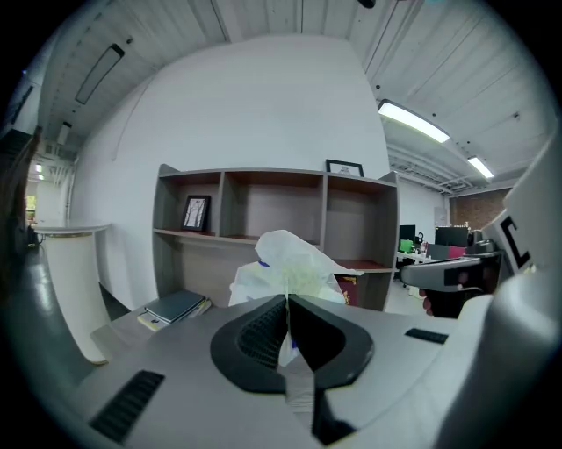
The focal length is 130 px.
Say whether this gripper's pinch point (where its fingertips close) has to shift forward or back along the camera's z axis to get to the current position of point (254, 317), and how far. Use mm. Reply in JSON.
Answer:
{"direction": "back", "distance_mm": 43}

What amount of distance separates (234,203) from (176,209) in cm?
30.5

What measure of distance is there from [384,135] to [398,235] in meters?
0.50

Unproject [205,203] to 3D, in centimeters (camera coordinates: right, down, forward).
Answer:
(-31.3, -9.1, 48.8)

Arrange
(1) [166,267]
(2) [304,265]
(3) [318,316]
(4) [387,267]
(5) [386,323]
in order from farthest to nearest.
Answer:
(1) [166,267], (4) [387,267], (2) [304,265], (3) [318,316], (5) [386,323]

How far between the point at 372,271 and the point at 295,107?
0.73m

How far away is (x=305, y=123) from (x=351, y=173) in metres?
0.30

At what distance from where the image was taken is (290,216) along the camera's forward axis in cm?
48.8

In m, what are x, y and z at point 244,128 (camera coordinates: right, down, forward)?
(-0.172, -0.436, 0.497)

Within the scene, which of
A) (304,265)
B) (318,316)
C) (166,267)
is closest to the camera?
(318,316)

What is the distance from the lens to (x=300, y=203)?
1.598ft

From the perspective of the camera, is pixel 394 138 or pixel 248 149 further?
pixel 394 138

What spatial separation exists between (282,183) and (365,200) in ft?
1.10

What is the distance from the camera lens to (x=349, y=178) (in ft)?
1.16

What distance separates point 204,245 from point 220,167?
33.9cm

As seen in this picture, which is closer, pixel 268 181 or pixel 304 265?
pixel 304 265

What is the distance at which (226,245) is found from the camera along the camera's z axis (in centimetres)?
49.4

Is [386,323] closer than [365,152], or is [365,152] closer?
[386,323]

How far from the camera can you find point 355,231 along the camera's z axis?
0.47m

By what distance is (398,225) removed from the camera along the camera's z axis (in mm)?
342

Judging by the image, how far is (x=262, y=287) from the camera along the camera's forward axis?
121mm

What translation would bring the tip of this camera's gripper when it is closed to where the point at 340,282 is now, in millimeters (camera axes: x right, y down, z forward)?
(192, 147, 316)

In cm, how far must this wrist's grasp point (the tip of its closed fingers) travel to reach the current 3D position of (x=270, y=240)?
4.7

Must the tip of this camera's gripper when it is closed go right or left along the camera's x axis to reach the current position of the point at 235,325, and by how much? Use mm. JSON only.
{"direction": "left", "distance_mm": 32}

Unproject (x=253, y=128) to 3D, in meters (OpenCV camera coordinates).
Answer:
(-0.131, -0.429, 0.495)

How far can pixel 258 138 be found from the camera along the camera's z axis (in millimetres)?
494

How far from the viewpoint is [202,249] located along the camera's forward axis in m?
0.50
